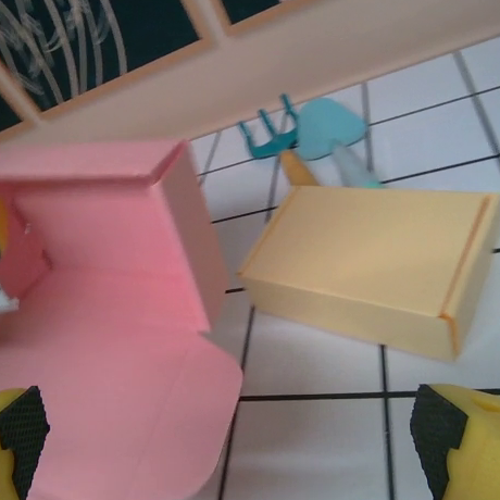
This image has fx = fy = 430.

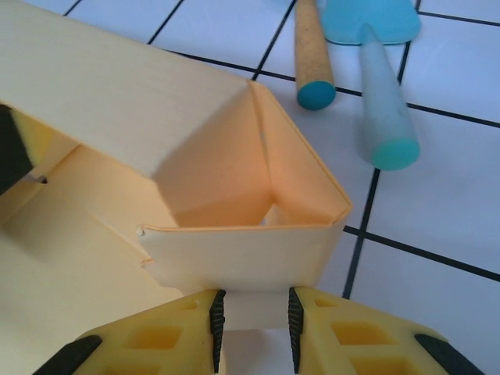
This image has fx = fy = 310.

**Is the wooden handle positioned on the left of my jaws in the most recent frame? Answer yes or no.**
No

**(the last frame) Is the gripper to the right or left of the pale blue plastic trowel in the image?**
left

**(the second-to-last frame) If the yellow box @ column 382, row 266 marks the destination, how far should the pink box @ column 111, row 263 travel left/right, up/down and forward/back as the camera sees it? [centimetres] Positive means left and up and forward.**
(-17.6, -0.1, -2.4)

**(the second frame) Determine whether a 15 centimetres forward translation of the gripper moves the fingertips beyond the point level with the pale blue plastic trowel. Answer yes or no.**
No

